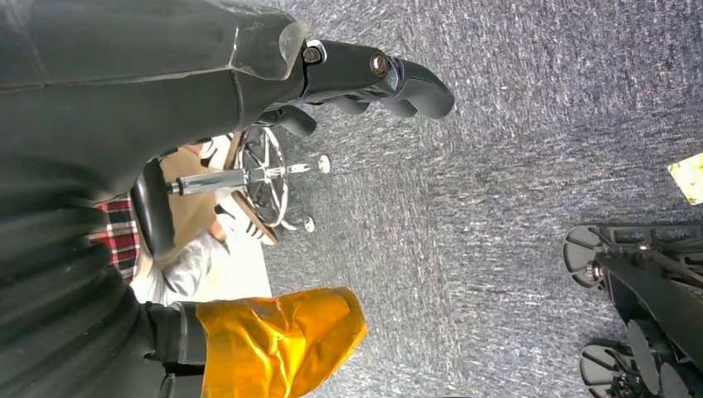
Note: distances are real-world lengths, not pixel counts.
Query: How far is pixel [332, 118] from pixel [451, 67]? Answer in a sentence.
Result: Measured point to point, pixel [332, 118] and pixel [451, 67] are 37.3 cm apart.
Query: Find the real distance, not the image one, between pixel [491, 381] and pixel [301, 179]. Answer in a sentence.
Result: Taking depth into account, pixel [491, 381] and pixel [301, 179] are 73.5 cm apart.
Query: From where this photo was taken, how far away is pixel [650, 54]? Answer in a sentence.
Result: The distance between the lens and pixel [650, 54] is 45.8 cm.
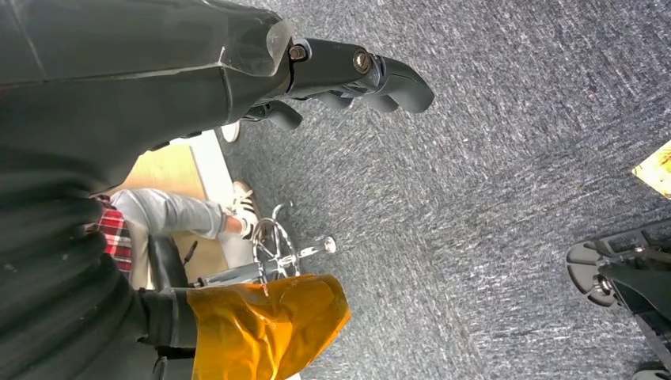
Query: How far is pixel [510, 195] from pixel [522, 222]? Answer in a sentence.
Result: Measured point to point, pixel [510, 195] and pixel [522, 222] are 5.1 cm apart.
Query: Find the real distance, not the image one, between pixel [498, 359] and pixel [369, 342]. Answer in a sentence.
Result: Taking depth into account, pixel [498, 359] and pixel [369, 342] are 38.6 cm apart.
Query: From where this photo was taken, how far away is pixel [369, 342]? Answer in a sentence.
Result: The distance between the lens and pixel [369, 342] is 98.0 cm.
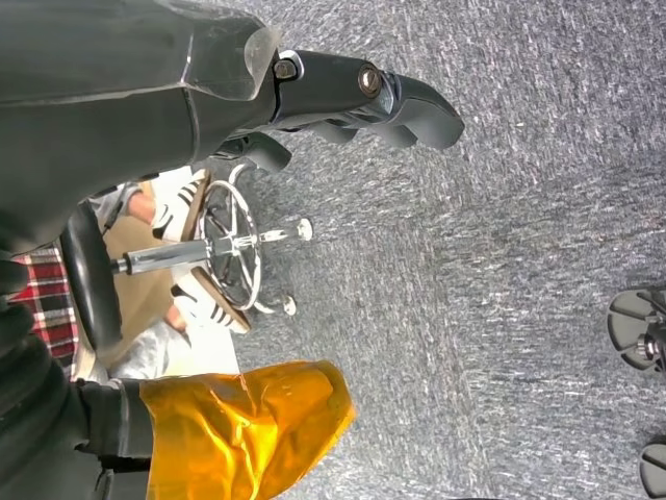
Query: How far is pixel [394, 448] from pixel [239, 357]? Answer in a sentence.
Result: Measured point to point, pixel [394, 448] and pixel [239, 357] are 62.2 cm apart.
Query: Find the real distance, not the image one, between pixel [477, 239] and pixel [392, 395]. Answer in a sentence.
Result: Taking depth into account, pixel [477, 239] and pixel [392, 395] are 39.4 cm apart.
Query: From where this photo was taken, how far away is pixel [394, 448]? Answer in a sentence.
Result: The distance between the lens and pixel [394, 448] is 93.6 cm.
